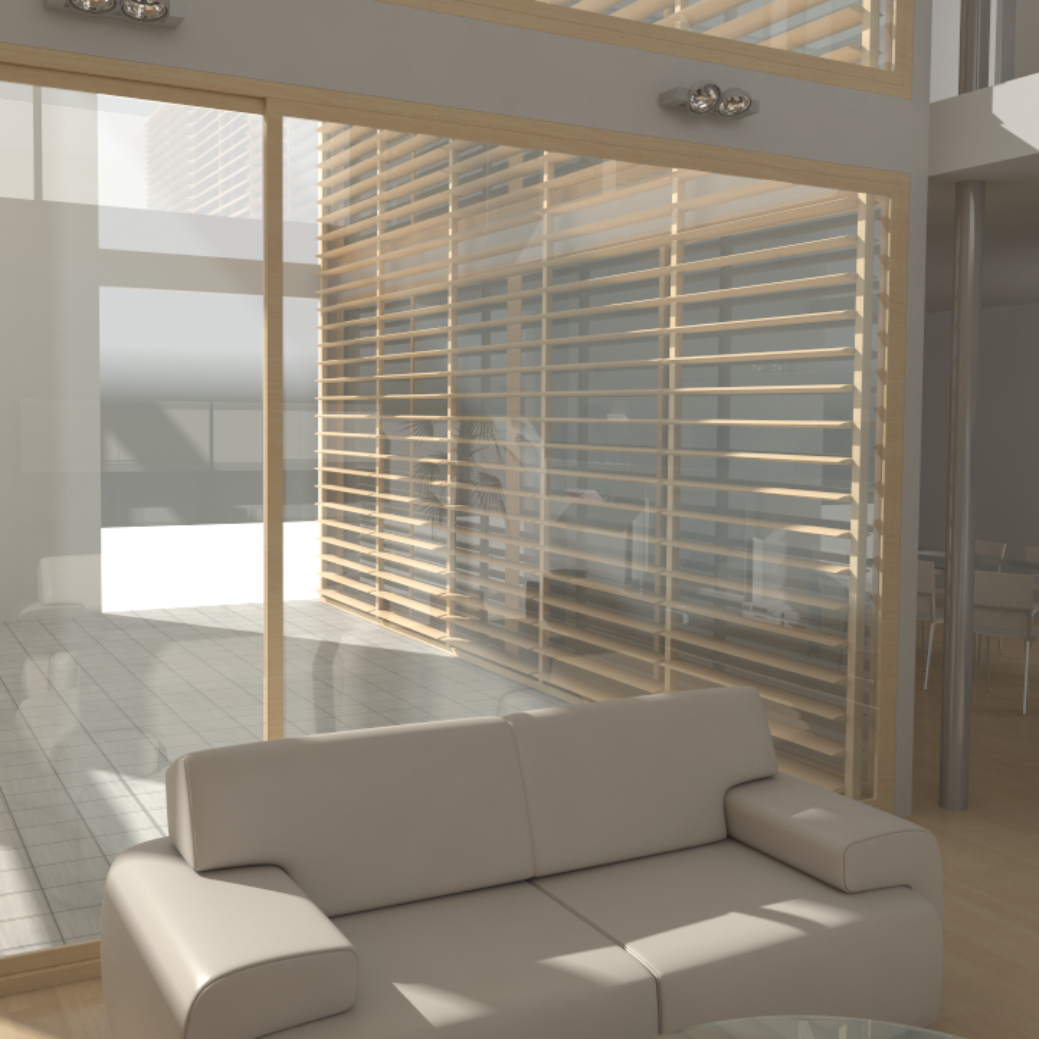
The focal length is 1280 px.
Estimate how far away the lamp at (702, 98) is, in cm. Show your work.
Edges: (659, 94), (759, 105)
Real size ≈ 36.3 cm
Size in pixels = sqrt((759 - 659)^2 + (105 - 94)^2) = 101 px
Depth = focal length * real size / size in pixels = 1280 * 36.3 / 101 = 460.0 cm
